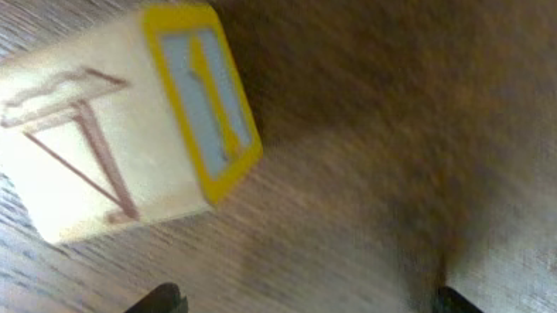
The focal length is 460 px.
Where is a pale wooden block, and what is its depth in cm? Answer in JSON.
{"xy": [115, 111], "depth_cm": 6.2}
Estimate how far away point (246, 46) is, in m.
0.088
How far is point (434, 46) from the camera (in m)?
0.081
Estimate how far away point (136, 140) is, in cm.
6.3
